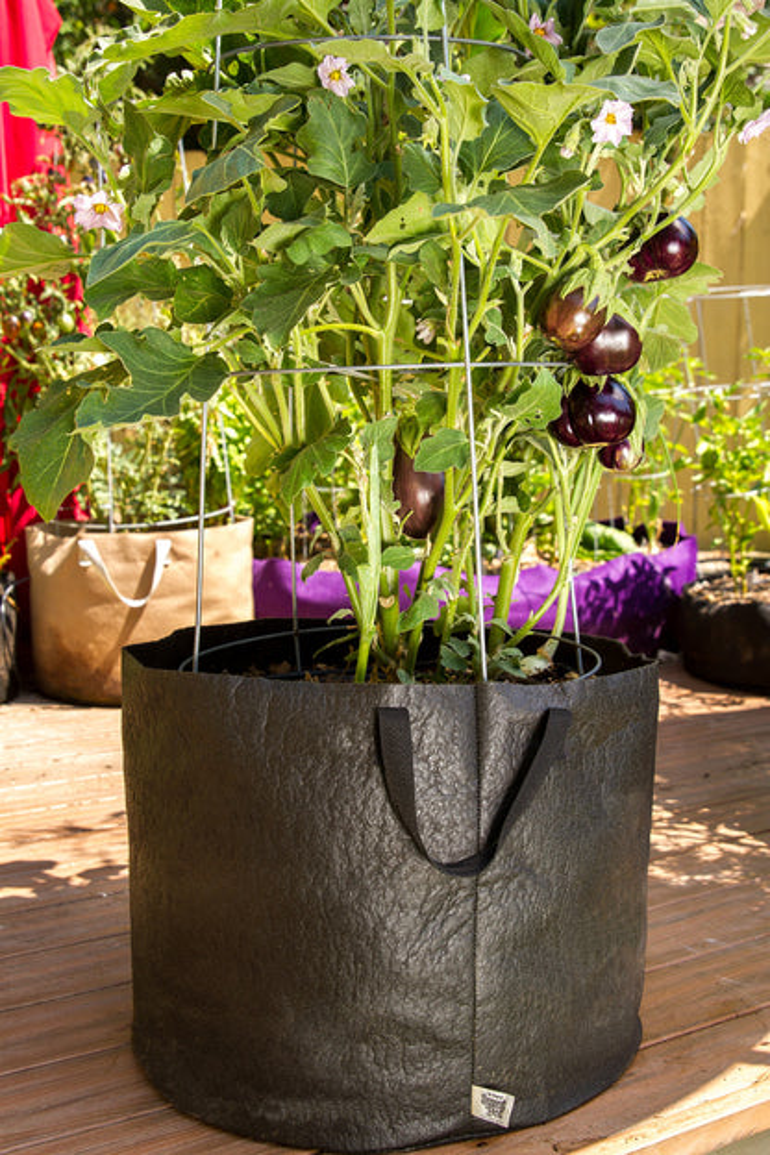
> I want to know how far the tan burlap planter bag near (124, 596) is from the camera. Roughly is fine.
105 in or so.
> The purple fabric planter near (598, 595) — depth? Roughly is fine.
Looks like 111 in.
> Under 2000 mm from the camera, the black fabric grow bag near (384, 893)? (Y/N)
Y
